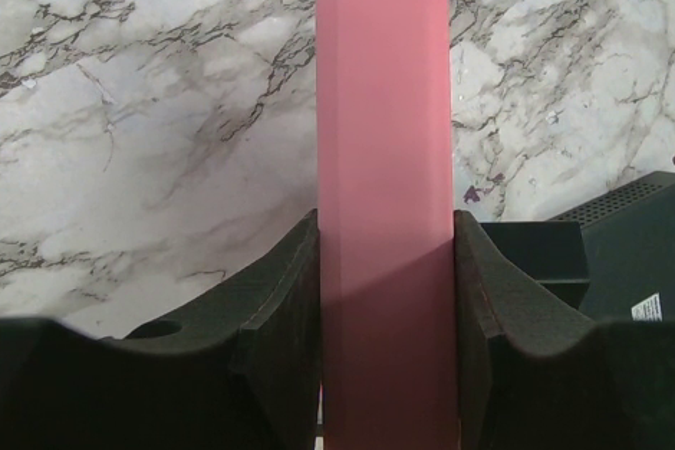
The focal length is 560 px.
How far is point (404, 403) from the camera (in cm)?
12.1
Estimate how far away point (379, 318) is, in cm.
12.1
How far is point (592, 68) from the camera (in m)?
0.31
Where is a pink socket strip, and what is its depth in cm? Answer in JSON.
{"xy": [391, 439], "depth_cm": 12.1}
